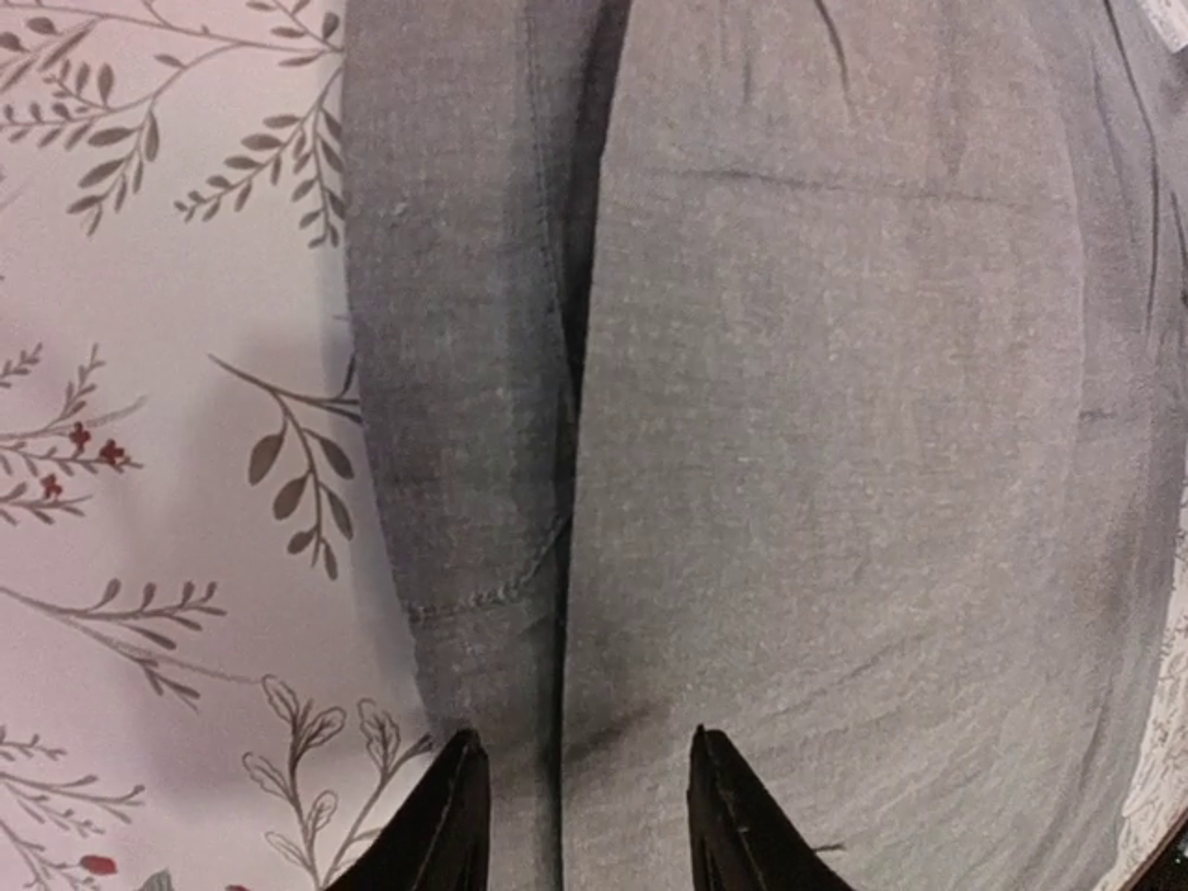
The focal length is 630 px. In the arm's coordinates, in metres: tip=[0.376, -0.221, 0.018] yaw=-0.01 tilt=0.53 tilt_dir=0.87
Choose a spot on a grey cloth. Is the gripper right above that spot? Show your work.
Grey cloth: pixel (873, 385)
Spot straight below the gripper: (565, 723)
Offset right in the picture ≈ 0.067 m
Offset up in the picture ≈ 0.062 m
Picture right, in the arm's axes = (cos(yaw), sin(yaw)) = (cos(-0.01), sin(-0.01)) = (1.000, -0.010)
Picture up, in the arm's axes = (-sin(yaw), cos(yaw)) = (0.010, 1.000)
Move = offset right × picture right + offset up × picture up = 0.067 × (1.000, -0.010) + 0.062 × (0.010, 1.000) = (0.068, 0.061) m
New position = tip + move = (0.376, -0.221) + (0.068, 0.061) = (0.444, -0.160) m
Length of the move = √(0.068² + 0.061²) = 0.091 m
Lined up (within 0.02 m)? 0.091 ≥ 0.02, so no
